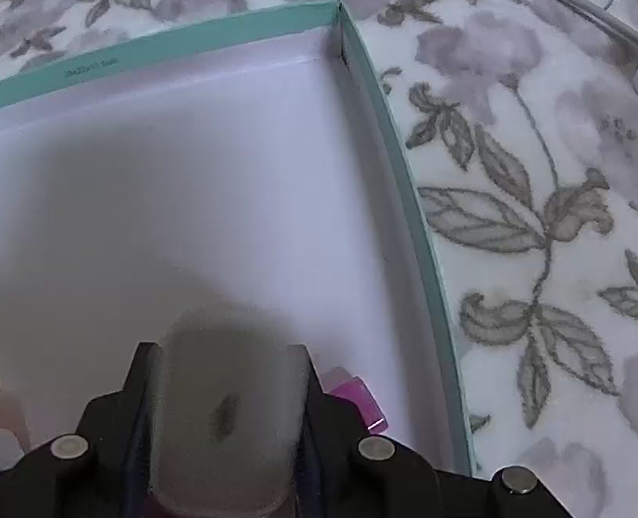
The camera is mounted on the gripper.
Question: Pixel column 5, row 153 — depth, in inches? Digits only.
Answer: 7.6

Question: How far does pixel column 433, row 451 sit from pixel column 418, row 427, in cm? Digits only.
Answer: 1.0

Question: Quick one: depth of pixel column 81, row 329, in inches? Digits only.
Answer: 6.3

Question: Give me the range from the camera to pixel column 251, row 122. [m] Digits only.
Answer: 0.192

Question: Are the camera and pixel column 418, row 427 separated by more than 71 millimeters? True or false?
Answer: true

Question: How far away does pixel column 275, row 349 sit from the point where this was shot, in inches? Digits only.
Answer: 3.8

